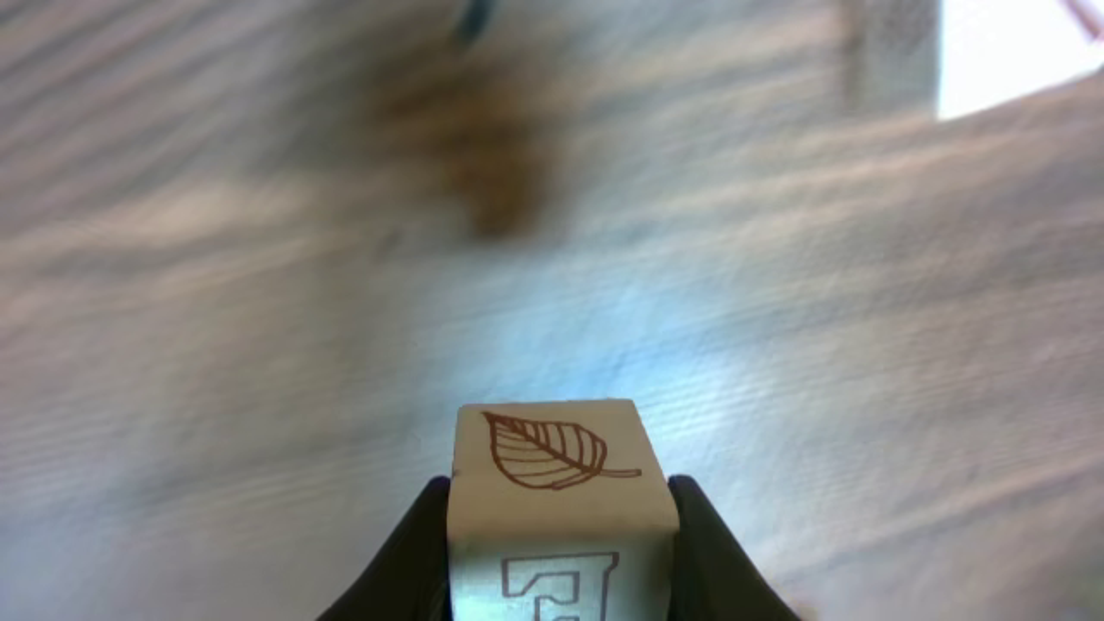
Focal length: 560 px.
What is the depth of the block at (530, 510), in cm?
7.4
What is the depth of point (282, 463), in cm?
16.2
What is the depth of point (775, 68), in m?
0.12
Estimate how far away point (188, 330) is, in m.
0.14
